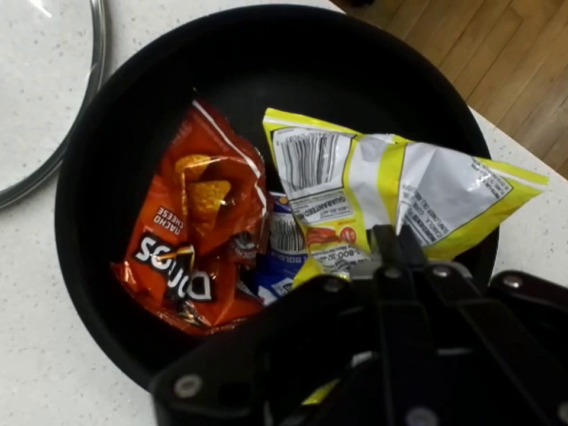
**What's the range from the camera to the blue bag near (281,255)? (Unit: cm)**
29.5 cm.

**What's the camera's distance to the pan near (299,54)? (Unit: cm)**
28.5 cm.

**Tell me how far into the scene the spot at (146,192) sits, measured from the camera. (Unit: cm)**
31.7 cm.

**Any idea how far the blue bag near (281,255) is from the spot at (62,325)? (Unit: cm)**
19.3 cm.

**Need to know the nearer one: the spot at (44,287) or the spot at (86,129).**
The spot at (86,129).

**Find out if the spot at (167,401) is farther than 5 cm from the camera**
Yes.

